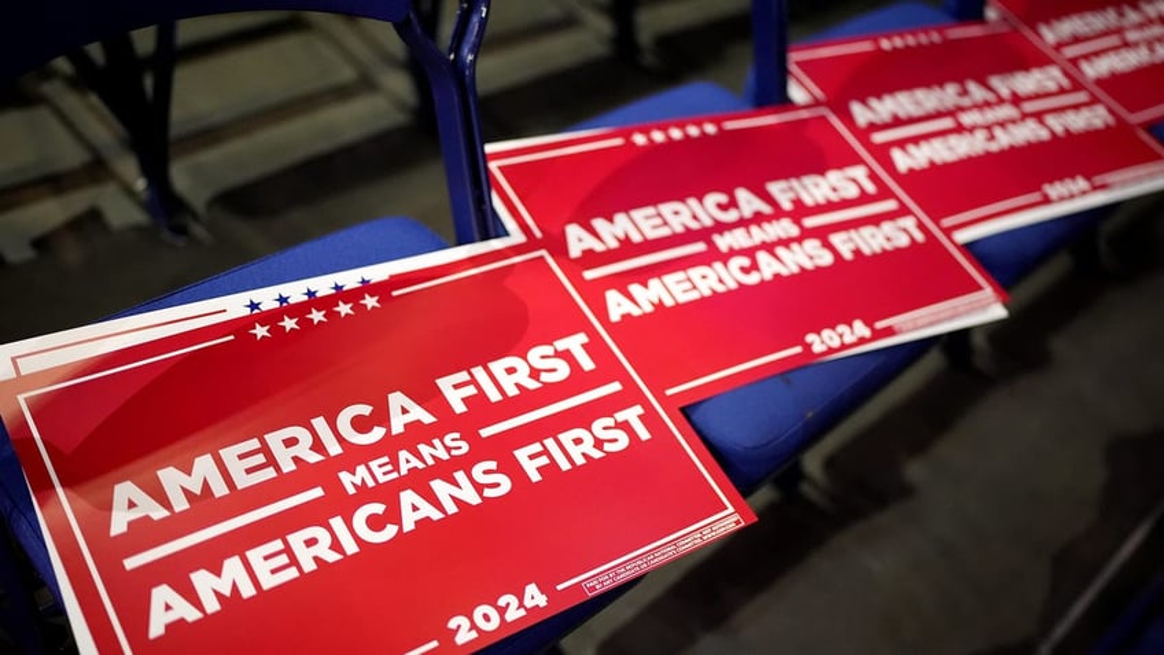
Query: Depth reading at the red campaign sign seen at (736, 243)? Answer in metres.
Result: 1.45 m
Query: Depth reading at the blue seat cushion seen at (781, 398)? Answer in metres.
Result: 1.36 m
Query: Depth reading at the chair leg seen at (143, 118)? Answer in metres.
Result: 2.01 m
